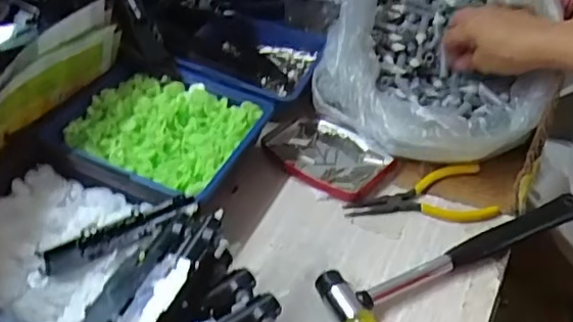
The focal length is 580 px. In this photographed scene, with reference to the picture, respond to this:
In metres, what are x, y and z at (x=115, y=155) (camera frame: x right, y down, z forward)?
(-0.150, -0.004, 0.509)

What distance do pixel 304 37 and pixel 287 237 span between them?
0.887 ft

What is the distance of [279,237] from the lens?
494 millimetres

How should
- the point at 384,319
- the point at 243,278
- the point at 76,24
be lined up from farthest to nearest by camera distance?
the point at 76,24
the point at 384,319
the point at 243,278

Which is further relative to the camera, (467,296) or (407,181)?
(407,181)

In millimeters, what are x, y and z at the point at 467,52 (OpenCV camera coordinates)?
(174, -104, 560)

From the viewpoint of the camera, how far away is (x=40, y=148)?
48.5 centimetres

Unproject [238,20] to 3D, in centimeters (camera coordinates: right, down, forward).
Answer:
(-5.5, -15.9, 65.8)

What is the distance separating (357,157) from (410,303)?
0.577 ft

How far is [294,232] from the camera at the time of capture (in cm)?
49.7

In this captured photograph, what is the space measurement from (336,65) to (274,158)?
11.1 cm

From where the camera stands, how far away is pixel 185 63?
591 mm

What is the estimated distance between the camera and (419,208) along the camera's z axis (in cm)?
50.3

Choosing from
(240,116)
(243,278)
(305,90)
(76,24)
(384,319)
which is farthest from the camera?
(305,90)

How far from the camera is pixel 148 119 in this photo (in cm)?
53.9

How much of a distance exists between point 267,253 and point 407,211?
126 millimetres

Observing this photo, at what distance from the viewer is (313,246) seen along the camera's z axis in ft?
1.593

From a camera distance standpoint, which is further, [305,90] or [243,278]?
[305,90]

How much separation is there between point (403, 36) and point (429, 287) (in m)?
0.299

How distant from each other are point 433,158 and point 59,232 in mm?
323

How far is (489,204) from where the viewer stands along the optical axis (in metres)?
0.503

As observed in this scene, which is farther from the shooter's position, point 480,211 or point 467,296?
point 480,211

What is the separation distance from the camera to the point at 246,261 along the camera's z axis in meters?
0.479
